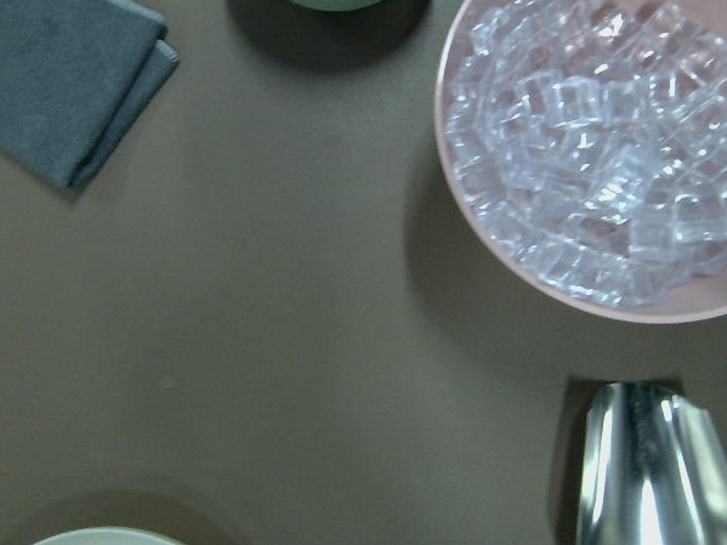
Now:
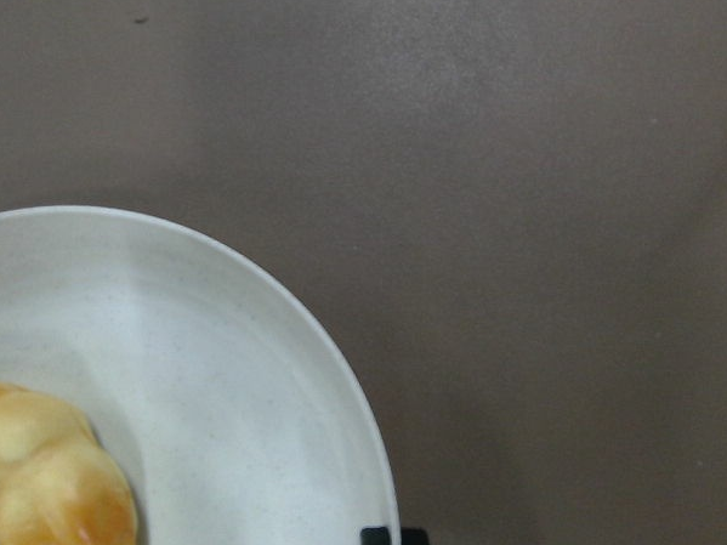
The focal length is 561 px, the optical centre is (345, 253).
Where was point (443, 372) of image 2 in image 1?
out of view
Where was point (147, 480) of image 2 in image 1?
out of view
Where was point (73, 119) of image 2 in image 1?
[115, 432]
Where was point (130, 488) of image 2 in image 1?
out of view
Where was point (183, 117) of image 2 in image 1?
[175, 439]
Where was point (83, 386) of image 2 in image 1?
out of view
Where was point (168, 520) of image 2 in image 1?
out of view
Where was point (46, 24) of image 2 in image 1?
[103, 376]
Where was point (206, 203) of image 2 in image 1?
[184, 486]
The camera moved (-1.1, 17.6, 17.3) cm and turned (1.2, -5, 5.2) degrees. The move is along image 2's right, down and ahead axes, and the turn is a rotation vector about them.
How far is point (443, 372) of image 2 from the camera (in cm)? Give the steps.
In image 1: out of view, so can't triangulate
Depth ≈ 16.7 cm
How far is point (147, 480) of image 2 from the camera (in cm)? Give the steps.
In image 1: out of view, so can't triangulate
Depth ≈ 16.4 cm
